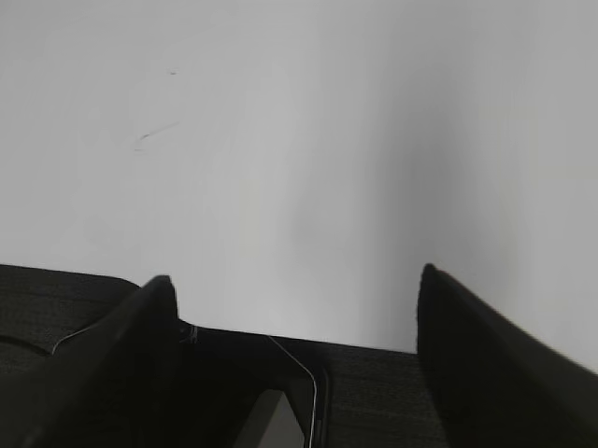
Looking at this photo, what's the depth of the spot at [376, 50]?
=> 30.9cm
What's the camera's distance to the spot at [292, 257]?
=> 29.9cm
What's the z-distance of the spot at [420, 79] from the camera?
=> 30.3cm
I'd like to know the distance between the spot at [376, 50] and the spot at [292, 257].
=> 14.9cm
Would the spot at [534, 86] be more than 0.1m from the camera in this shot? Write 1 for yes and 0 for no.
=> 1
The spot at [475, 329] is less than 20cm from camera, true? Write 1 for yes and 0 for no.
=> 1
